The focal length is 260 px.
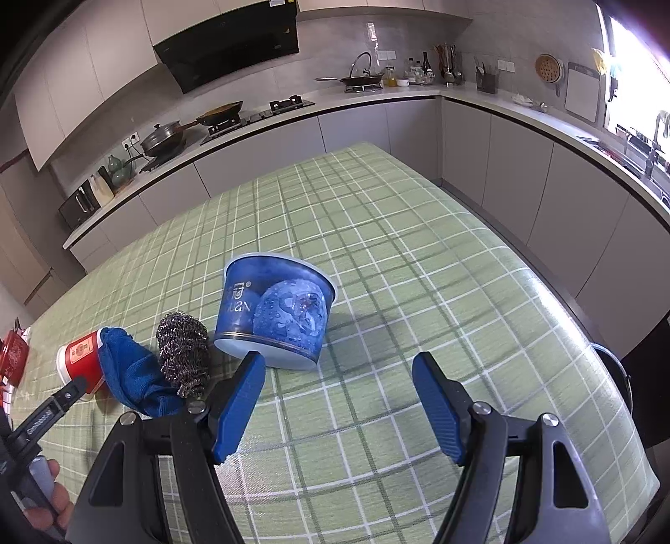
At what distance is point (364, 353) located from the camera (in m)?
0.18

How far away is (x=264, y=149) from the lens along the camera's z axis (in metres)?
1.27

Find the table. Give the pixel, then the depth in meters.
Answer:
(419,251), 0.233 meters

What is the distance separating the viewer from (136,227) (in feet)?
4.29

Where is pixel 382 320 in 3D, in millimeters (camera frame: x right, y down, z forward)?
(35, 25, 193)

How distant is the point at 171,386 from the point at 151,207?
5.329 ft

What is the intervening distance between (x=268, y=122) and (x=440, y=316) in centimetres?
144.1

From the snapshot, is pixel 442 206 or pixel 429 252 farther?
pixel 442 206

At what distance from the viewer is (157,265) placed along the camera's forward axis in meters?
0.32

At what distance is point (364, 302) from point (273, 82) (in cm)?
193.6

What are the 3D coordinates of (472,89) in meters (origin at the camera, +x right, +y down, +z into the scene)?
(1.047, -1.520, 1.312)

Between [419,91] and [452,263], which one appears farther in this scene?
[419,91]

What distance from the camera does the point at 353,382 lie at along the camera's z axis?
166 mm

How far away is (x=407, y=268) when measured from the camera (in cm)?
22.3

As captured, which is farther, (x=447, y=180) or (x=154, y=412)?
(x=447, y=180)

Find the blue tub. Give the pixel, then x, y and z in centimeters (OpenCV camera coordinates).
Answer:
(277, 310), at (-3.2, 1.2, 13.6)

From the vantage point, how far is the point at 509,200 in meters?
1.17

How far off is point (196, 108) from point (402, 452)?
2.11m

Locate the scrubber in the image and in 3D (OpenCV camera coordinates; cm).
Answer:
(183, 354), at (-11.5, 5.0, 16.5)

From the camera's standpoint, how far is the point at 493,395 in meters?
0.13
